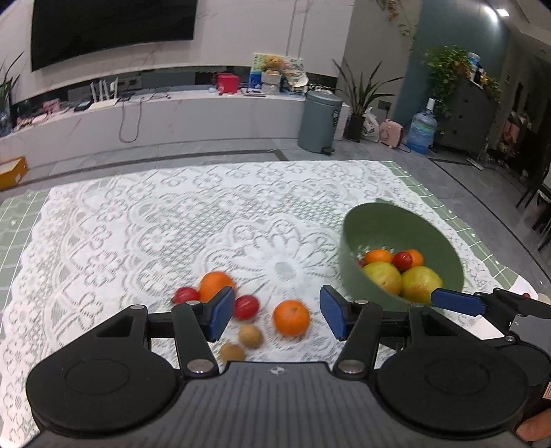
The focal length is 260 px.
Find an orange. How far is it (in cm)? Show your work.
Pixel: (291, 316)
Opposite edges: (272, 318), (310, 318)
Size in pixels = 310 − 272 = 38 px
Real size ≈ 4.2 cm
Depth = focal length × real size / size in pixels = 260 × 4.2 / 38 = 28.7 cm
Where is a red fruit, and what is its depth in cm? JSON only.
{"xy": [247, 305], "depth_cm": 28.9}
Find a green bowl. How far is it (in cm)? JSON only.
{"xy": [375, 224], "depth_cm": 40.3}
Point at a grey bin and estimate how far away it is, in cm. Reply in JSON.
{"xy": [322, 108], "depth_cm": 152.7}
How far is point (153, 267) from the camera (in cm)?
33.5
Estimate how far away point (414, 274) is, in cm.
32.0
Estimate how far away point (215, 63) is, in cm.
152.2
